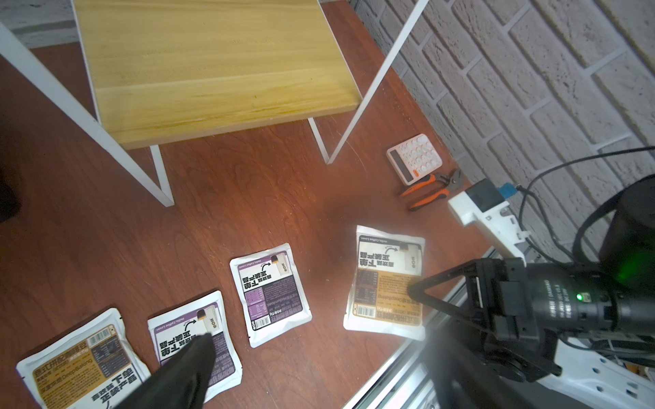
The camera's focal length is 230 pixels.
Distance, please: fingertips to the yellow bag at (84,361). Reply in plain English. Answer: Close to 35.7 centimetres.
